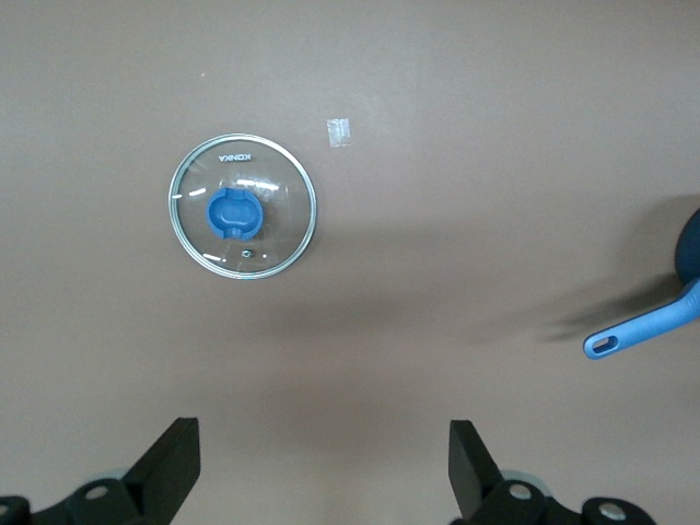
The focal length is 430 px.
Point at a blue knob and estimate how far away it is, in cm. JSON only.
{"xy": [234, 210], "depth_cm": 45.6}
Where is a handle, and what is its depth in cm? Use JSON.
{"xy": [679, 312], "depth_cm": 45.4}
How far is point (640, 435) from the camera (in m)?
0.60
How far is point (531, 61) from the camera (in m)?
0.47
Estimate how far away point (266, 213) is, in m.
0.50
